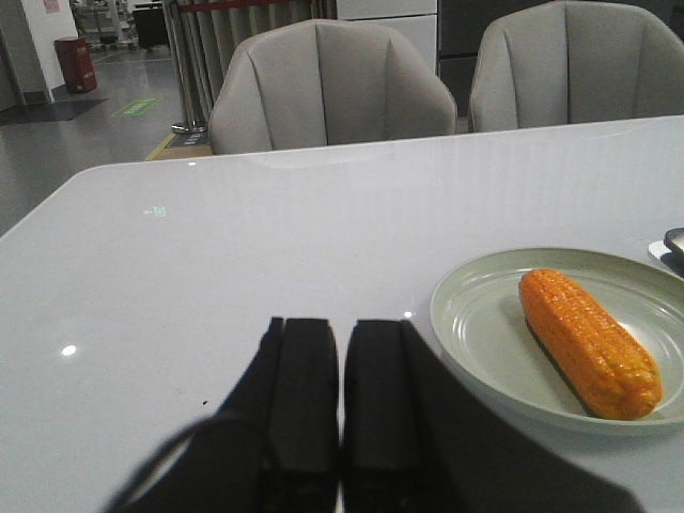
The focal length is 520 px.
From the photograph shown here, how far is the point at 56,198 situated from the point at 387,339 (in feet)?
2.554

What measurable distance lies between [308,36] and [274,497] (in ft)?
3.801

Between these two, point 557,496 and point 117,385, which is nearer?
point 557,496

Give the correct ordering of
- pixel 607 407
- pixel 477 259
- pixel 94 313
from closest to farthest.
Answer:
pixel 607 407
pixel 477 259
pixel 94 313

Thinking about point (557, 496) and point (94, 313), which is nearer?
point (557, 496)

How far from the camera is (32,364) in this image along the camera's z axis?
0.415 m

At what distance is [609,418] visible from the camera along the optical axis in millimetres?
300

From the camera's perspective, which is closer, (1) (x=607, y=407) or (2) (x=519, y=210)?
(1) (x=607, y=407)

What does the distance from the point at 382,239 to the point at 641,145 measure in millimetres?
452

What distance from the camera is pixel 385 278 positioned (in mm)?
487

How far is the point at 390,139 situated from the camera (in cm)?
112.8

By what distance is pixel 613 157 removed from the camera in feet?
2.365

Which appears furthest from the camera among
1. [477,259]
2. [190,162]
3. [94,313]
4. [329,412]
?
[190,162]

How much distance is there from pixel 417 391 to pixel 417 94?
1.042m

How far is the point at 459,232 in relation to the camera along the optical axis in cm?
55.9

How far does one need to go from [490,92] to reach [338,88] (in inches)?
12.56

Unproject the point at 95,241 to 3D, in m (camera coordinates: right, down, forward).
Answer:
(-0.289, 0.010, 0.616)

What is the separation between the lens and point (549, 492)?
0.201 ft

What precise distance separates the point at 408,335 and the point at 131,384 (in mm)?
339

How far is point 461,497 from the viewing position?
0.198 feet

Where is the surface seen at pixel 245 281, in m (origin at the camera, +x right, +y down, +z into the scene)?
(-0.094, 0.047, 0.504)

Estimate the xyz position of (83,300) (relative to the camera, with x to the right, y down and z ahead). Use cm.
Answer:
(-24.4, 6.4, 49.7)

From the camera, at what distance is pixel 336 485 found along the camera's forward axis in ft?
0.241
